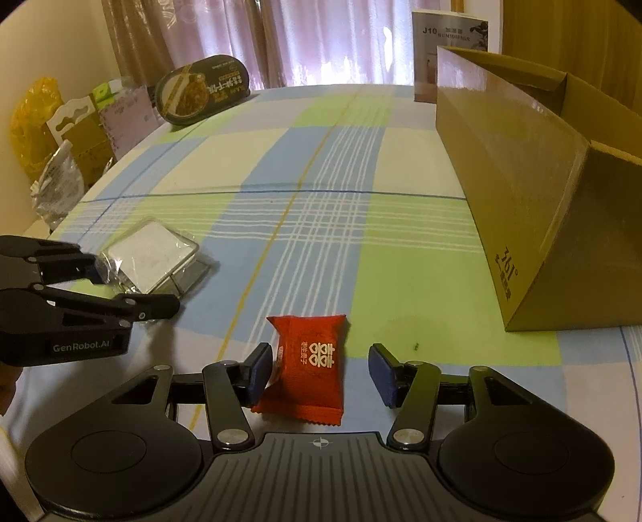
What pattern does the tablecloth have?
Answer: It has a plaid pattern of checks and stripes in blue, green and cream.
Tell which is farther away: the surface at (350, 413) or the surface at (307, 296). Return JSON.
Answer: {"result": "surface at (307, 296)"}
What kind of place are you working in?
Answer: It looks like an indoor room with a cloth-covered table and curtains behind it.
From the camera's point of view, how much farther is the spot @ (425, 57) than the red candy sachet @ (309, 370)? Give it in cm. Return JSON.
Answer: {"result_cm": 25.3}
checking depth order, the spot @ (201, 92) or the open cardboard box @ (502, 169) nearer the camera? Return JSON.
Answer: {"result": "open cardboard box"}
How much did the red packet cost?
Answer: I can't tell from the photo.
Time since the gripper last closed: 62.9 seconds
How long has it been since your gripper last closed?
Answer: 62.9 seconds
